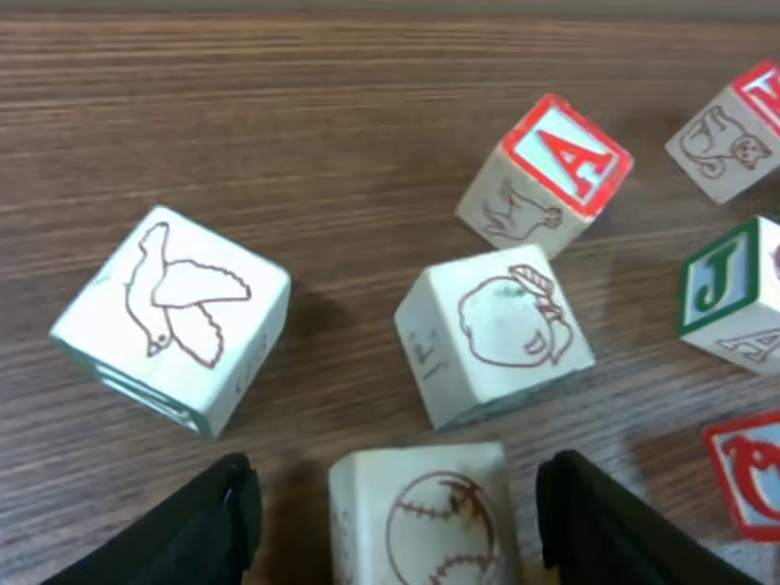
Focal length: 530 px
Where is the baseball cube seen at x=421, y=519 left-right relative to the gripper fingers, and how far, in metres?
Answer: Right 0.004 m.
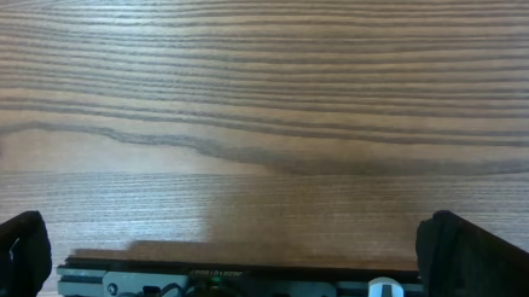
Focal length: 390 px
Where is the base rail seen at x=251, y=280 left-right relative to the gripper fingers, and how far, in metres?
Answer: Right 0.010 m.
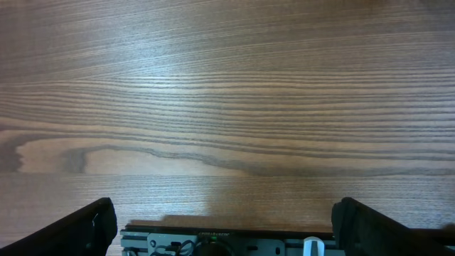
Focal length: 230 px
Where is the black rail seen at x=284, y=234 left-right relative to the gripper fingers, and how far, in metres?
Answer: Right 0.080 m.
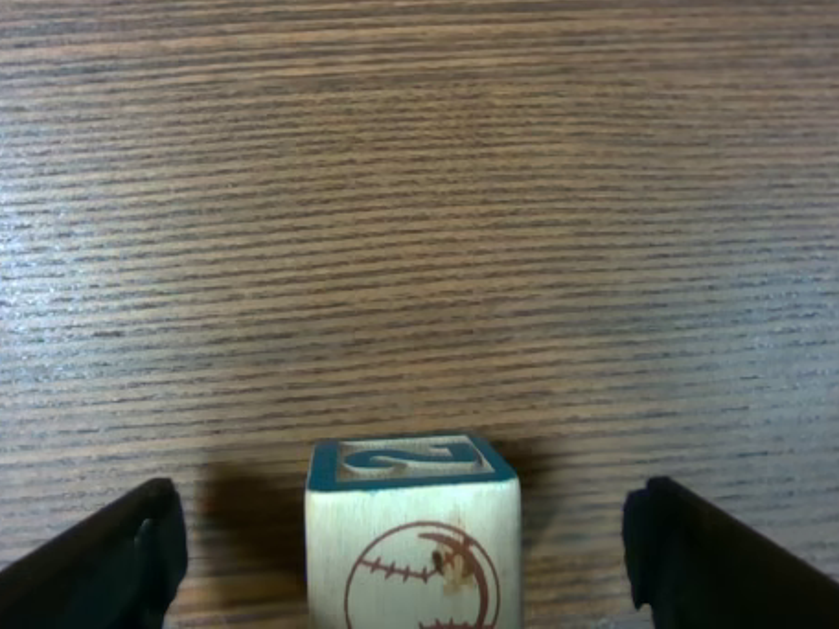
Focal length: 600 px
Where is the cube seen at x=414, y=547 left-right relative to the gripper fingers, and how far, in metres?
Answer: Right 0.001 m.
